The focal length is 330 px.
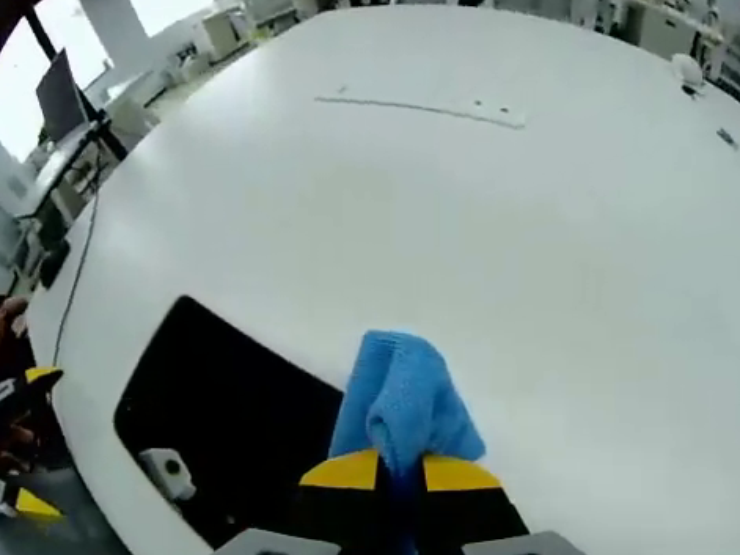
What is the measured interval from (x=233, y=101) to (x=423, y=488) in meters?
0.65

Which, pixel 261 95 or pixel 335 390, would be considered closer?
pixel 335 390

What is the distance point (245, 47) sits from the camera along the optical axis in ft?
11.13

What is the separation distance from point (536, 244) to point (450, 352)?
0.379ft

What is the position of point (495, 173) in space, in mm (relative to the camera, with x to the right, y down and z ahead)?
(118, -101, 290)

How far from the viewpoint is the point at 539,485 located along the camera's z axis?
6.11 inches

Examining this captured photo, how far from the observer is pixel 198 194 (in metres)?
0.38

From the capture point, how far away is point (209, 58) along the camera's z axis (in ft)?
10.78

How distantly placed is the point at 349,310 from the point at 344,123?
25.7cm

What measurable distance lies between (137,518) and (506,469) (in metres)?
0.31

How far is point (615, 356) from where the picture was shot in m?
0.18

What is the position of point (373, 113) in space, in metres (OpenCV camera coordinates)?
(0.002, -0.206, 0.382)

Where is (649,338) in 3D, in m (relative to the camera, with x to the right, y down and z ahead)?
(0.210, 0.042, 0.181)

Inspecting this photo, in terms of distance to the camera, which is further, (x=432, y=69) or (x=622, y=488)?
(x=432, y=69)

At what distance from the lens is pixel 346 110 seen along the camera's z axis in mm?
400

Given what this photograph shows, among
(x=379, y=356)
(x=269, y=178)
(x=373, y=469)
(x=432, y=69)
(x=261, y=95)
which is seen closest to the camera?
(x=373, y=469)

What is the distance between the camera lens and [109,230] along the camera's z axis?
413mm

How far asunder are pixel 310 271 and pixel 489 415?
0.18m

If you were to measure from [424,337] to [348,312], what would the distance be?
6.0 cm

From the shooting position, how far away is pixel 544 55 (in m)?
0.43

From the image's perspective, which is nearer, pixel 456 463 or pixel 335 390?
pixel 456 463

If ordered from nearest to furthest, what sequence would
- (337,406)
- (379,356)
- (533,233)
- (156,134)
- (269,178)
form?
1. (379,356)
2. (337,406)
3. (533,233)
4. (269,178)
5. (156,134)

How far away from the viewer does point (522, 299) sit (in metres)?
0.22
